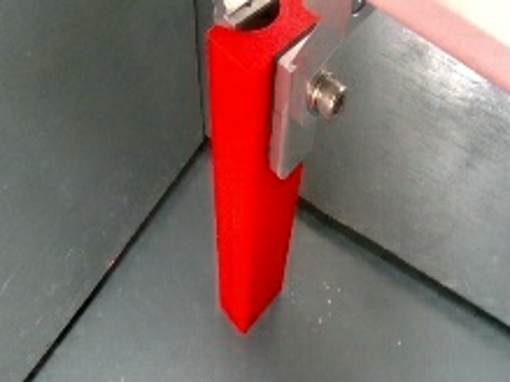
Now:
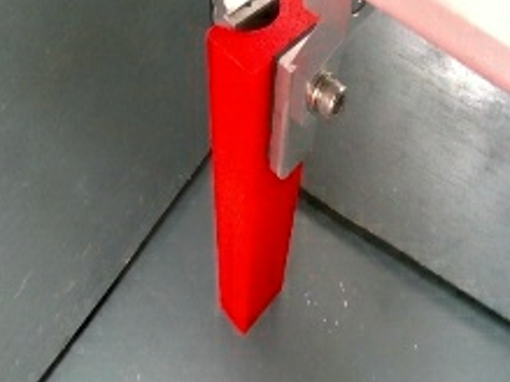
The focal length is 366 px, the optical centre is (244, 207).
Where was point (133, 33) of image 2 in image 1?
[116, 35]
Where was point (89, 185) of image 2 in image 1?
[72, 187]
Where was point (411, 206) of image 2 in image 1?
[394, 203]
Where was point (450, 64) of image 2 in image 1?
[431, 62]
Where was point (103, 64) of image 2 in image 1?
[85, 66]
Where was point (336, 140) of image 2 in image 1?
[320, 140]
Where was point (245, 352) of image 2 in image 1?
[229, 353]
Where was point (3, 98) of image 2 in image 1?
out of view
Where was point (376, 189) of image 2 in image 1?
[359, 188]
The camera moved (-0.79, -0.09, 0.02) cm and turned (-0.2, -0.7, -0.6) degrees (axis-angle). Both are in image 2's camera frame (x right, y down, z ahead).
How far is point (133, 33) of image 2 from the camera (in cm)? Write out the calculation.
In image 1: (116, 35)
Lens distortion: small, but non-square pixels can throw off triangulation
Estimated depth: about 25.3 cm
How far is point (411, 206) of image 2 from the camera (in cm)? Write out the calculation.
In image 1: (394, 203)
Lens distortion: small
Without the rotation = (394, 203) rotated by (0.2, 0.7, 0.6) degrees = (399, 203)
Disparity in x = 399 - 411 = -12 px
Pixels from centre = 399 - 244 = 155 px
Depth = (focal length * move right - pixels from centre * move ahead) / disparity = (366 * (-0.79) - 155 * 0.02) / (-12) = (-289.14 - 3.1) / (-12) = -292.24 / (-12) = 24.4 cm
